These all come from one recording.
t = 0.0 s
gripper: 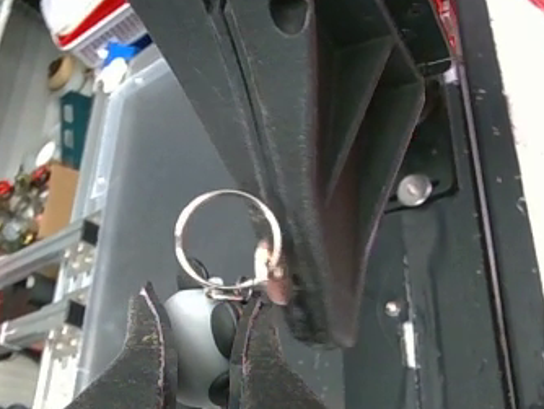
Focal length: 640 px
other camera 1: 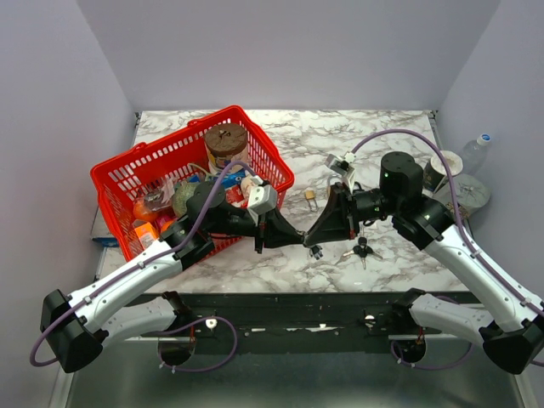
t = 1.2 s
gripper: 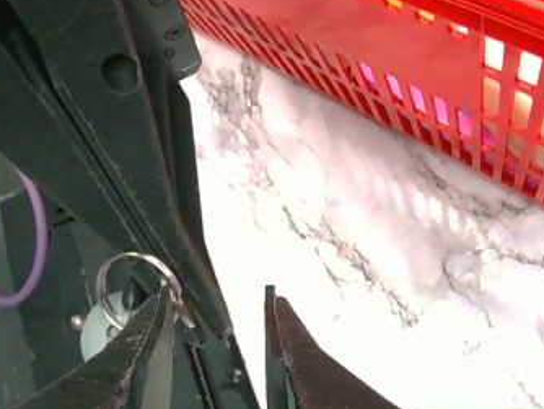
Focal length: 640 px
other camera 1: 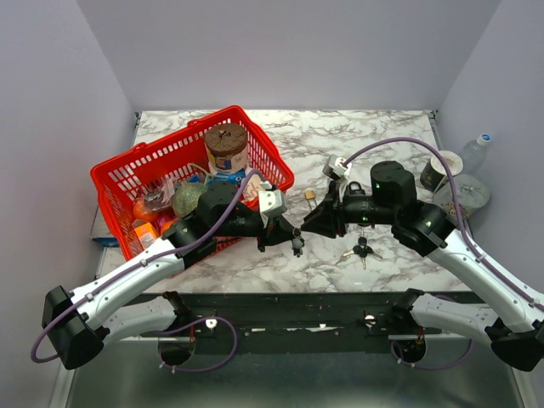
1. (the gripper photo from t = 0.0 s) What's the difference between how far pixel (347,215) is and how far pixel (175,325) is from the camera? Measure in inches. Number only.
1.5
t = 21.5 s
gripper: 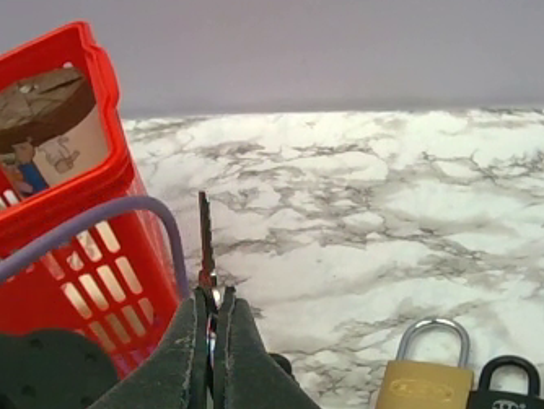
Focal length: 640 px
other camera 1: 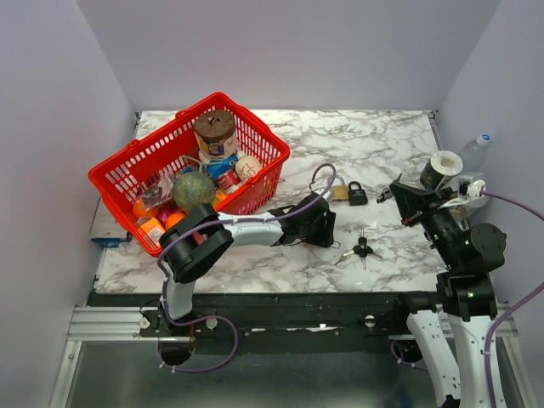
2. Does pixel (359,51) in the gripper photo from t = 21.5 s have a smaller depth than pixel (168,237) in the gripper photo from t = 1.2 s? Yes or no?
No
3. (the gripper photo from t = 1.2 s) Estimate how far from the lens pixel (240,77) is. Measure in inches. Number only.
20.5
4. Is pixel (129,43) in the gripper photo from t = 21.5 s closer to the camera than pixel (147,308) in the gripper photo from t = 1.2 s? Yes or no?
No
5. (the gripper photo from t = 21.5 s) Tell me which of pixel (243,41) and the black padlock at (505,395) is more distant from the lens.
pixel (243,41)
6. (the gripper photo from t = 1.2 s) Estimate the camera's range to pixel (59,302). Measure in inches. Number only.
19.3
